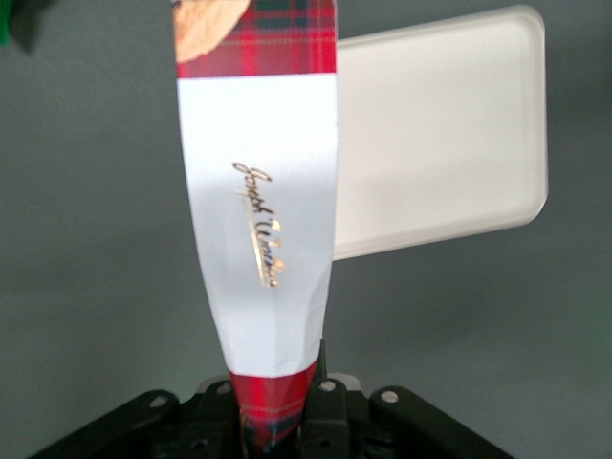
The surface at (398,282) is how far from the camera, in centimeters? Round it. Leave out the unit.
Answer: 53
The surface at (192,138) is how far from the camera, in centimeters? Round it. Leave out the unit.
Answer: 9
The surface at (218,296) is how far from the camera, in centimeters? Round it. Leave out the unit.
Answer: 10
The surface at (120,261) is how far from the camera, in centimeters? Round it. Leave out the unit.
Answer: 49
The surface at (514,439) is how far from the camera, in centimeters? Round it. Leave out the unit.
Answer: 60
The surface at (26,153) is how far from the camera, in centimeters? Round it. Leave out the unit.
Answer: 44
